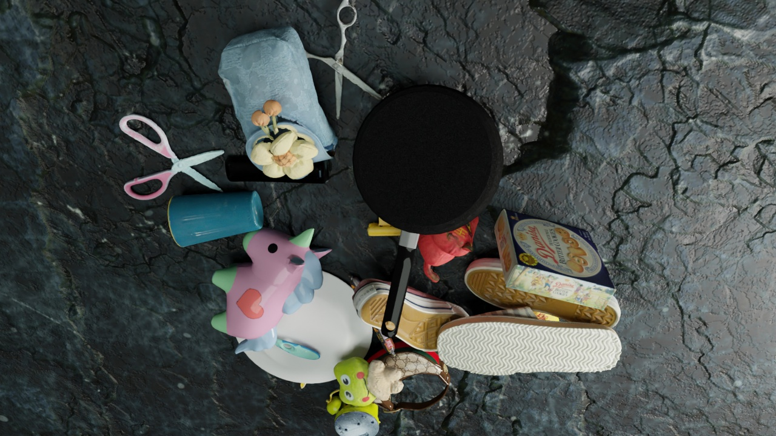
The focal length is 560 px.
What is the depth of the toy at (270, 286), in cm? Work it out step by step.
Edge pixels: (310, 228), (310, 359)
Actual size parallel to the image plane ≈ 20.4 cm
Size in the image = 359 - 228 = 131 px
Distance from the camera = focal length · actual size / size in the image = 560 · 20.4 / 131 = 87.2 cm
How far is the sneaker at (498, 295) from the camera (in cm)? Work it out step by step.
Edge pixels: (466, 272), (618, 322)
Actual size parallel to the image plane ≈ 24.9 cm
Size in the image = √((618 - 466)² + (322 - 272)²) = 160 px
Distance from the camera = focal length · actual size / size in the image = 560 · 24.9 / 160 = 87.2 cm
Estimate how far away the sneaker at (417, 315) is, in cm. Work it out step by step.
Edge pixels: (364, 279), (465, 317)
Actual size parallel to the image plane ≈ 17.2 cm
Size in the image = √((465 - 364)² + (317 - 279)²) = 108 px
Distance from the camera = focal length · actual size / size in the image = 560 · 17.2 / 108 = 89.2 cm
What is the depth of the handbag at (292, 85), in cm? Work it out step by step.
Edge pixels: (266, 29), (314, 162)
Actual size parallel to the image plane ≈ 18.3 cm
Size in the image = √((314 - 266)² + (162 - 29)²) = 141 px
Distance from the camera = focal length · actual size / size in the image = 560 · 18.3 / 141 = 72.7 cm
